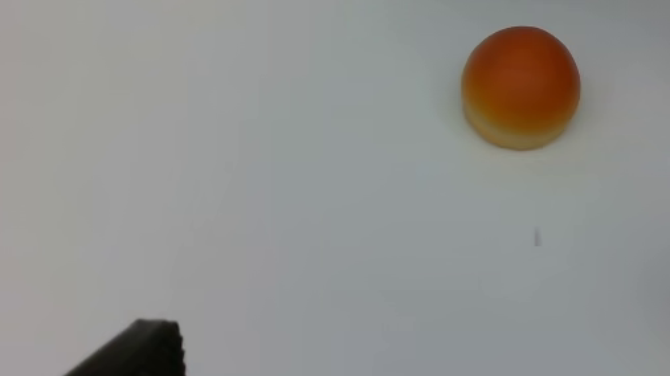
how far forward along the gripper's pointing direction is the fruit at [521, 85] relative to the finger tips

Approx. 11.8in.

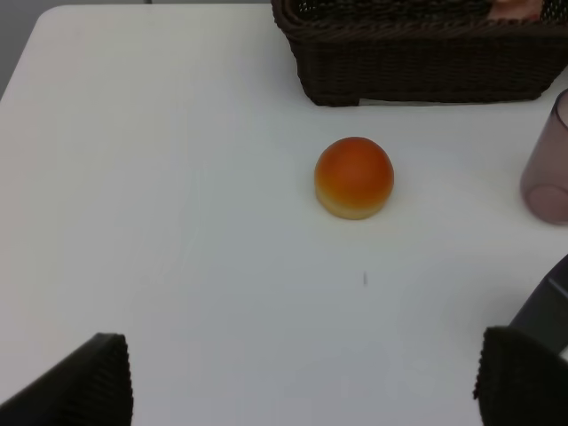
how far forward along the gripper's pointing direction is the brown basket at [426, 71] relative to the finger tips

Approx. 15.5in.

